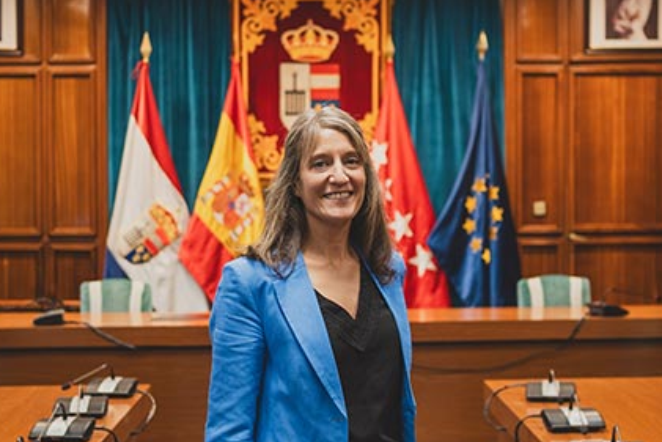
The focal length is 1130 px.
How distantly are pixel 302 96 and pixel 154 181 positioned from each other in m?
1.06

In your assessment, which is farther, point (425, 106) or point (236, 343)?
point (425, 106)

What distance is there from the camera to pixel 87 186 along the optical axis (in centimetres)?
688

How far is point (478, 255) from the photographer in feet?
22.0

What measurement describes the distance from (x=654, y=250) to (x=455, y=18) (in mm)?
1888

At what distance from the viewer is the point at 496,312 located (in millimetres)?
5119

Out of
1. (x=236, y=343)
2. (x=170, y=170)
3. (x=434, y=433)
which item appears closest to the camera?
(x=236, y=343)

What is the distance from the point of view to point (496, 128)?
695 cm

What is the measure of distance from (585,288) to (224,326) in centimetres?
406

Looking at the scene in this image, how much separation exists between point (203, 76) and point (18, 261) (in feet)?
5.22

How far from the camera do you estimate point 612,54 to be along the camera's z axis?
6.95m

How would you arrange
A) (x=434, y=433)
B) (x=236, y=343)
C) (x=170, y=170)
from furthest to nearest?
1. (x=170, y=170)
2. (x=434, y=433)
3. (x=236, y=343)

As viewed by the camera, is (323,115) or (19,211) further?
(19,211)

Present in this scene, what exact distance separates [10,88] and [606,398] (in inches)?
178

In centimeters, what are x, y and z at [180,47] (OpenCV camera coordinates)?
(-92, -105, 693)

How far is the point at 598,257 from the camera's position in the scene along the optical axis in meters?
6.97

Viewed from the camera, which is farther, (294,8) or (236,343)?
(294,8)

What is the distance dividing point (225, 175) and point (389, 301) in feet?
15.3

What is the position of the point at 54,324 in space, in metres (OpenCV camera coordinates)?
(-1.17, 0.44, 4.79)

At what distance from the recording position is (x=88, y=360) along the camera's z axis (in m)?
4.67

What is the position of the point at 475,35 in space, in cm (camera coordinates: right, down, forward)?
(88, -113, 698)

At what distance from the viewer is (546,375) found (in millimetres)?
4755

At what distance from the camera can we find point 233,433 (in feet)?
6.07
